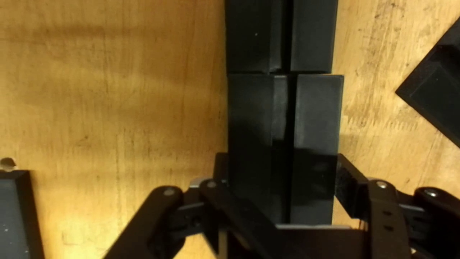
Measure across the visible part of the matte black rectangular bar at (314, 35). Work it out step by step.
Physical size ≈ 2.1 cm
Edges: (292, 35), (334, 36)
Size in the image = sqrt((334 - 292)^2 + (36 - 35)^2) = 42 px
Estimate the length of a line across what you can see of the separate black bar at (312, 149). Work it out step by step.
Physical size ≈ 2.4 cm
Edges: (294, 148), (337, 151)
Size in the image = sqrt((337 - 294)^2 + (151 - 148)^2) = 43 px
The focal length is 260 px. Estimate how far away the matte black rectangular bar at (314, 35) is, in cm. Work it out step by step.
Distance = focal length * physical size / size in the image = 260 * 2.1 / 42 = 13.0 cm
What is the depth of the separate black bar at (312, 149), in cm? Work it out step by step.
Distance = focal length * physical size / size in the image = 260 * 2.4 / 43 = 14.5 cm
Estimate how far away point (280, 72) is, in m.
0.14
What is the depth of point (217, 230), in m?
0.11
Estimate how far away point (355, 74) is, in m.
0.18
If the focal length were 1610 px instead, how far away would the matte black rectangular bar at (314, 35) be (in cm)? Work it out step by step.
Distance = focal length * physical size / size in the image = 1610 * 2.1 / 42 = 80.5 cm
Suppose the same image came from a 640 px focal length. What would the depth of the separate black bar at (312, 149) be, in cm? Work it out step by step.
Distance = focal length * physical size / size in the image = 640 * 2.4 / 43 = 35.7 cm
